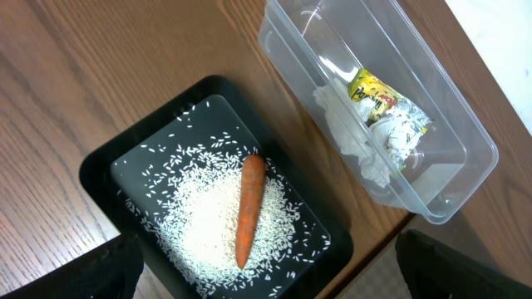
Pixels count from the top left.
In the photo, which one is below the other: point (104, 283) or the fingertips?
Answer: point (104, 283)
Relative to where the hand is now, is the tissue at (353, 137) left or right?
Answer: right
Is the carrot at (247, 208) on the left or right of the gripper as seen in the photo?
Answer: left
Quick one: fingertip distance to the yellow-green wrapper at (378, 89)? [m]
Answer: 0.316 meters
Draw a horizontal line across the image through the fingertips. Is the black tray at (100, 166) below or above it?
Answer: above
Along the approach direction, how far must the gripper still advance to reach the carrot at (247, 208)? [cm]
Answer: 17.8 centimeters
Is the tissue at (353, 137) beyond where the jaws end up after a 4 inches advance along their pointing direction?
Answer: yes
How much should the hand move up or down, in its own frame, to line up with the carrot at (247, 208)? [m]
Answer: down: 0.124 meters
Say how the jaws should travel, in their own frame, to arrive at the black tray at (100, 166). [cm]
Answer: left: 18.0 centimeters, down: 7.1 centimeters, forward: 18.0 centimeters
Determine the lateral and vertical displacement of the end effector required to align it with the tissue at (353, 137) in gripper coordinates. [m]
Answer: right: 0.097 meters, down: 0.048 meters
